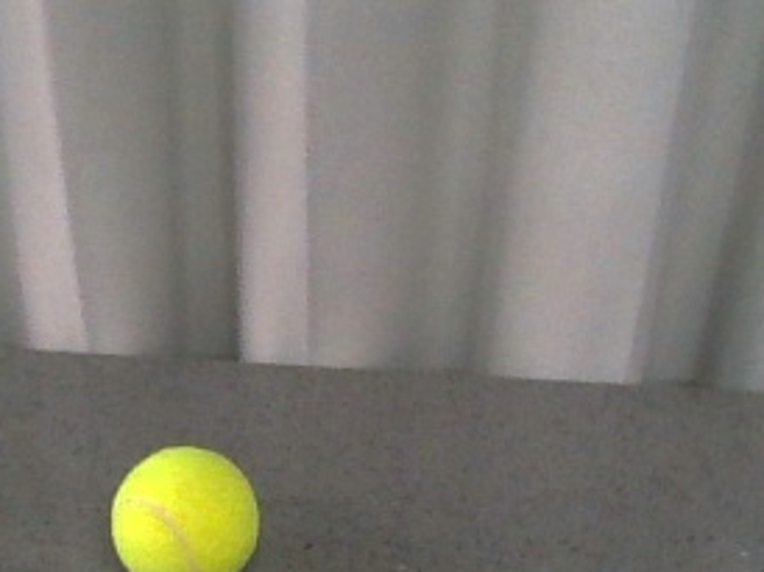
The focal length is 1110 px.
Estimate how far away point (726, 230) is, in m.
0.683
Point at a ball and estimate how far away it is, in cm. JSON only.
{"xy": [185, 503], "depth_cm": 49.6}
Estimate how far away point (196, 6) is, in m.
0.626
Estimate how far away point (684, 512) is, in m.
0.583
